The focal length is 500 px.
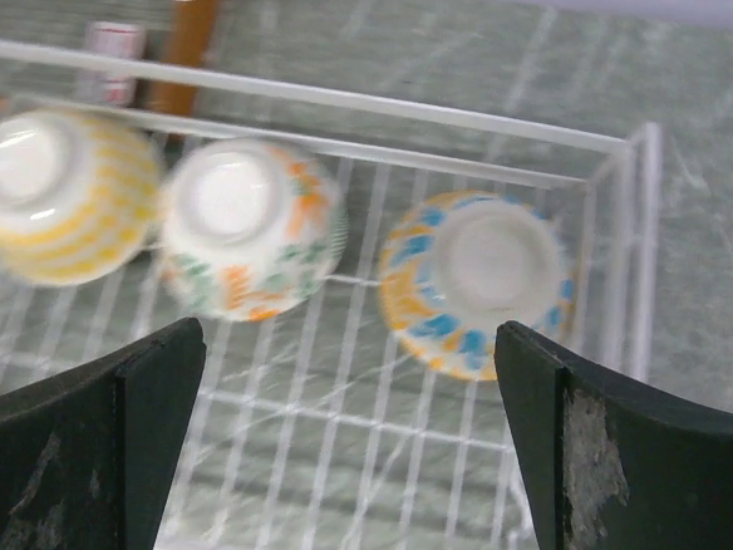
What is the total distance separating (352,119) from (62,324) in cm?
26.6

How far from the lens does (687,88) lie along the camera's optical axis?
397 millimetres

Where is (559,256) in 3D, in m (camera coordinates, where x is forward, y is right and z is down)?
(0.265, 0.104, -0.010)

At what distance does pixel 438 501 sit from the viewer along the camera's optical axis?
12.90 inches

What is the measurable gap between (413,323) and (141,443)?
0.191 m

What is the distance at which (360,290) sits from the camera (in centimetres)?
36.1

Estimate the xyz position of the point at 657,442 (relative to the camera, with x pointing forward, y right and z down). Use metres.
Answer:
(0.066, 0.039, 0.023)

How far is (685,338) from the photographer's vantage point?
35.2 centimetres

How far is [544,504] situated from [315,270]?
215 millimetres

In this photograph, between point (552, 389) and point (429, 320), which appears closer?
point (552, 389)

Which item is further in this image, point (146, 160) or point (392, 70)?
point (392, 70)

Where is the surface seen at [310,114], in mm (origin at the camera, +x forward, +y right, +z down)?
(392, -45, -128)

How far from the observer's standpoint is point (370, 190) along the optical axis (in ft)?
1.238

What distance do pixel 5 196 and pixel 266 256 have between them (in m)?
0.152

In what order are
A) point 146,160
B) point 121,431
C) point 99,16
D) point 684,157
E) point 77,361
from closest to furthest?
point 121,431 < point 146,160 < point 77,361 < point 684,157 < point 99,16

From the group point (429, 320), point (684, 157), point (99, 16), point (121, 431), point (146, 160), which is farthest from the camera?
point (99, 16)

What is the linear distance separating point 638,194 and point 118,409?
0.270 metres

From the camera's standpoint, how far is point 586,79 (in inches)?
15.70

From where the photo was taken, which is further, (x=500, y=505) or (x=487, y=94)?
(x=487, y=94)

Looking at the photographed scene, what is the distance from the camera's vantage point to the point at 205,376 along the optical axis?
1.140 feet

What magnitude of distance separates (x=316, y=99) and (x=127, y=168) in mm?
125

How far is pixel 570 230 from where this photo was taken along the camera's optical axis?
0.369 meters

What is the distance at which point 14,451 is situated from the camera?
7.0cm
